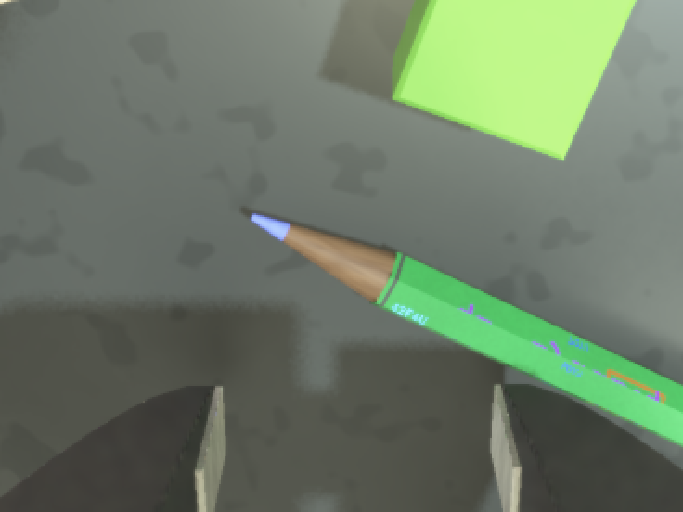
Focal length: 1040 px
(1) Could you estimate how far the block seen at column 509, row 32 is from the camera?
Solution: ~12.9 cm
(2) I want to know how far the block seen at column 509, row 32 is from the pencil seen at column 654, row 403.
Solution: ~7.1 cm
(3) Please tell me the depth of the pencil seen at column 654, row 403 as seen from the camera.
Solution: ~16.8 cm
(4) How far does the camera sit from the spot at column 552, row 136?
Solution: ~13.5 cm
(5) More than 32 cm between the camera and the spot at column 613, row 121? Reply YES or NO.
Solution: NO
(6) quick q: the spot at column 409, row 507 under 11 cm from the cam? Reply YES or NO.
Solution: NO
